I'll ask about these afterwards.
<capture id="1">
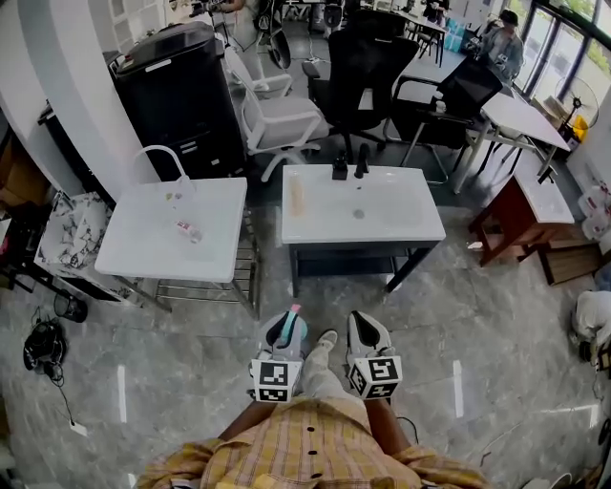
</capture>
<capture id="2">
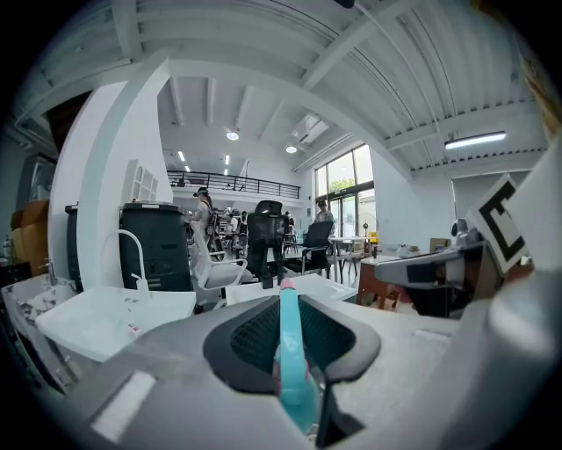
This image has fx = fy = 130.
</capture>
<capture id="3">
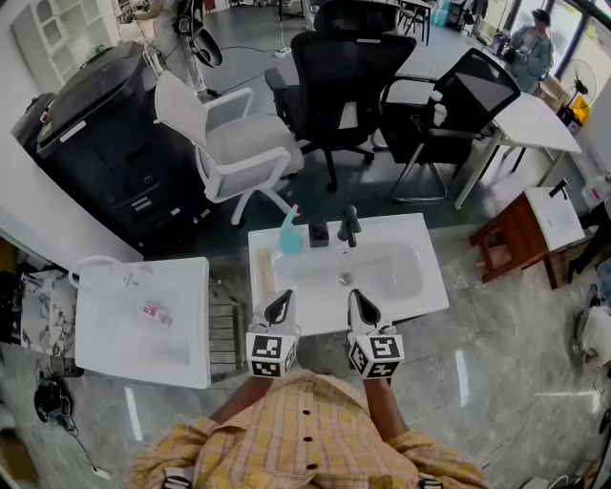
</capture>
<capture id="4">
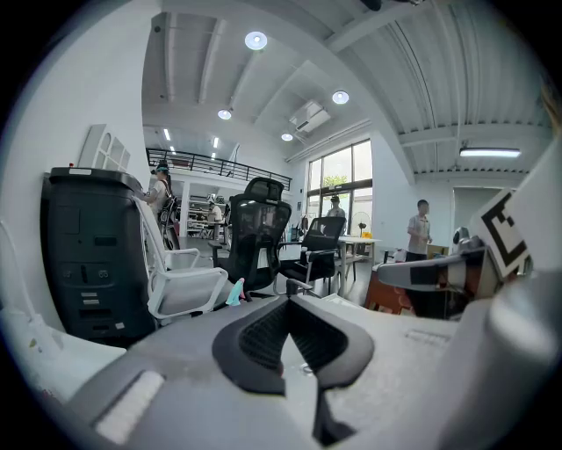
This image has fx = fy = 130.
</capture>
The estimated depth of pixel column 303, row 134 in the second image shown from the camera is four hundred forty-three centimetres.
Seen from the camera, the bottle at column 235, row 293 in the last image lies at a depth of thirty-two centimetres.
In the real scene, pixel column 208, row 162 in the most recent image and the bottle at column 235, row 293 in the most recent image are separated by six hundred twenty-nine centimetres, point to point.
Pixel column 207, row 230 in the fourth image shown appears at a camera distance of four hundred eighty-four centimetres.
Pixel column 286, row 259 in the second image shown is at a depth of one hundred sixty-nine centimetres.
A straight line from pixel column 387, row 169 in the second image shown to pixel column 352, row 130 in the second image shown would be two hundred seventy-two centimetres long.
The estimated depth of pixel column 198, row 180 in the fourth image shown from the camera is four hundred seventy-five centimetres.
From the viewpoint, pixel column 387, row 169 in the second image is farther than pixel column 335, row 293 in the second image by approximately two hundred forty-eight centimetres.
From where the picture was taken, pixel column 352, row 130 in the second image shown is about one hundred fifty-four centimetres away.
